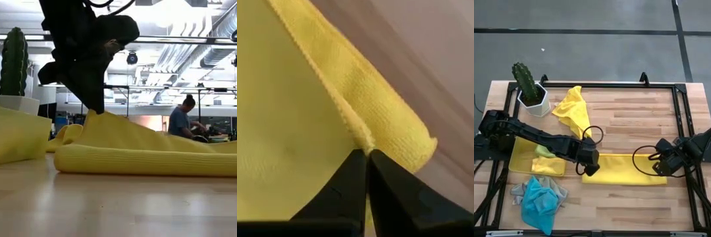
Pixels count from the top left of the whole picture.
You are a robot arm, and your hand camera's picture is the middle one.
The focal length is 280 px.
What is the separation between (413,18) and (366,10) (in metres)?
0.030

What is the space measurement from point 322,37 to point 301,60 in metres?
0.019

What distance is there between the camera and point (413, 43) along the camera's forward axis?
178 millimetres

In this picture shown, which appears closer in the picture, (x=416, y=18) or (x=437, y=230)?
(x=437, y=230)

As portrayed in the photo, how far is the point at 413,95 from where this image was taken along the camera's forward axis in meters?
0.180

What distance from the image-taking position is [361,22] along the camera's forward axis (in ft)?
0.581

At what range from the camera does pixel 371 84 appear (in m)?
0.160

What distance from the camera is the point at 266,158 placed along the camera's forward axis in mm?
174

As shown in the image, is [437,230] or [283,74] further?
[283,74]

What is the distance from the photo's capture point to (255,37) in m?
0.170

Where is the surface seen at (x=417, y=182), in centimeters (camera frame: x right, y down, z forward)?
(1.7, 1.8, 7.8)

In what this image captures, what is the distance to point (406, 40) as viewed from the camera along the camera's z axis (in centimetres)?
17.8

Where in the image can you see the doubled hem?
(394, 126)

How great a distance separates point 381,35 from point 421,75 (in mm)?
36

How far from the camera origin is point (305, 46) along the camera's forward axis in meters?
0.167

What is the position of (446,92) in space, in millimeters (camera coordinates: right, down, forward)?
(57, -17, 180)
